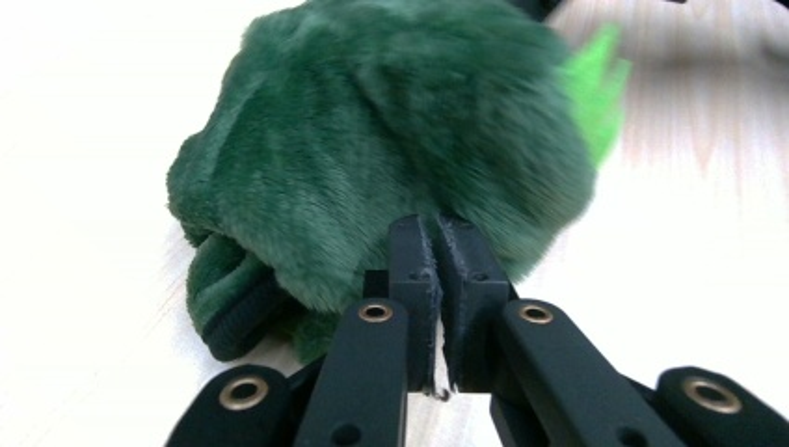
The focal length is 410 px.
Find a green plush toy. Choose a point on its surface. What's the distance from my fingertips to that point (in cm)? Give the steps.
Where the fingertips would meet: pixel (429, 250), depth ≈ 11.4 cm
Green plush toy: pixel (406, 107), depth ≈ 10.9 cm
Forward = object depth - fingertip depth = 10.9 - 11.4 = -0.5 cm
Right of the fingertips ≈ -0.6 cm
Down from the fingertips ≈ -3.9 cm
Straight-line distance = √(forward² + right² + down²) = √((-0.5)² + (-0.6)² + (-3.9)²) = 4.0 cm
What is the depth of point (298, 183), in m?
0.11
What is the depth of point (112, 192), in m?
0.17
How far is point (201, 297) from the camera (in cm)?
12.0
